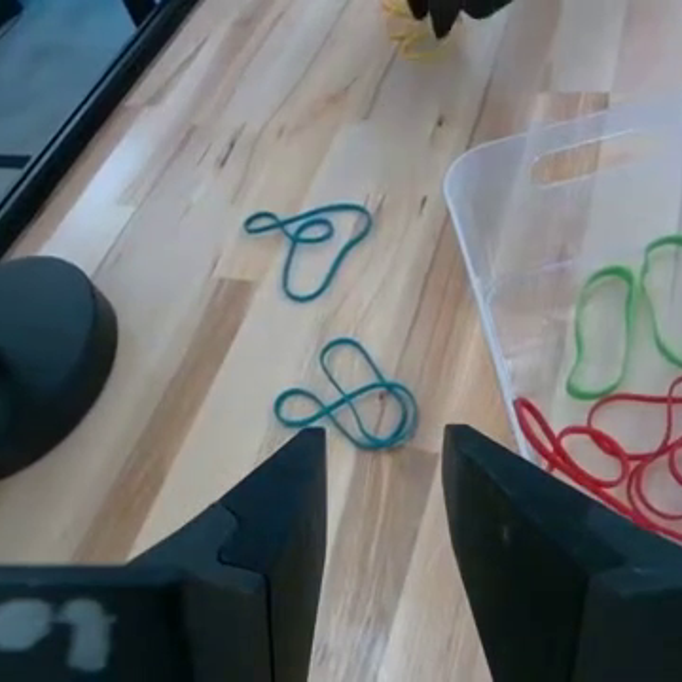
Are my finger tips less than 60 cm off from the bin at pixel column 673, row 209? Return JSON.
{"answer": true}
